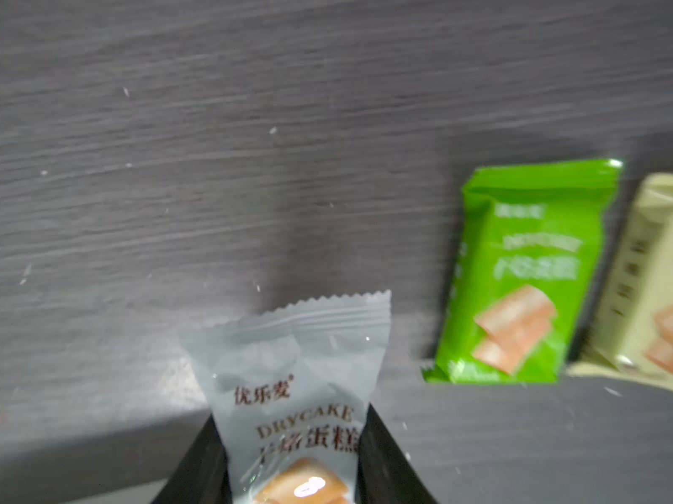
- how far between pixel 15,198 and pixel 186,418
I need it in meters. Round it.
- 0.11m
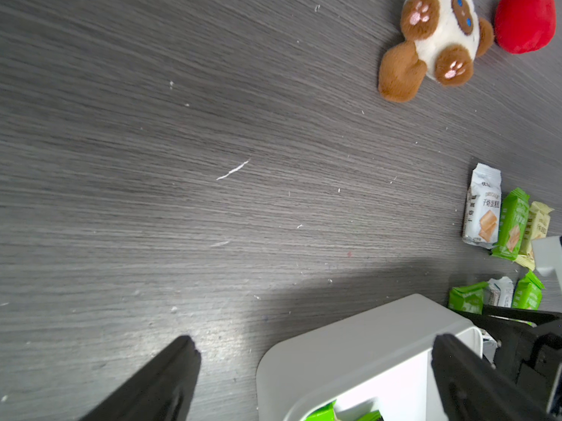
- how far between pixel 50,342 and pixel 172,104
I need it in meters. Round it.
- 0.14m
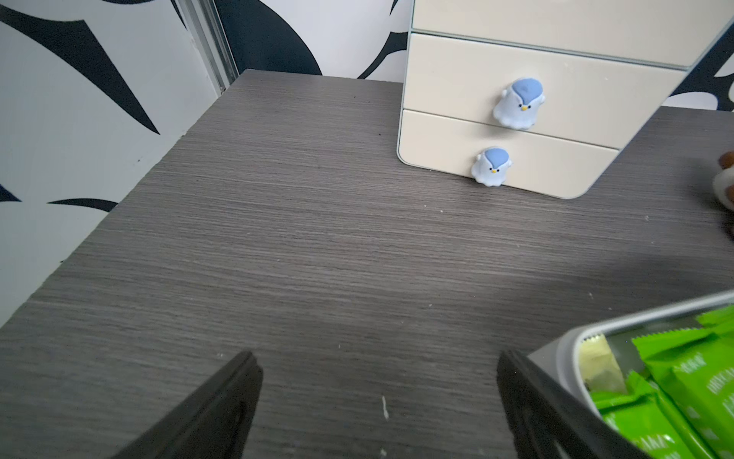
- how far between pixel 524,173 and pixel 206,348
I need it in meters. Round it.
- 0.27m
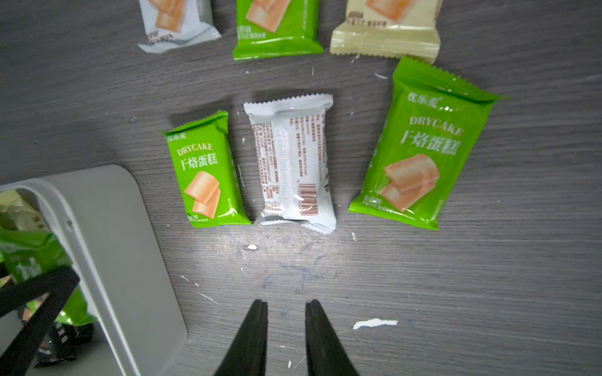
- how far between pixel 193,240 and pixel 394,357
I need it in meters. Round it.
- 0.19m
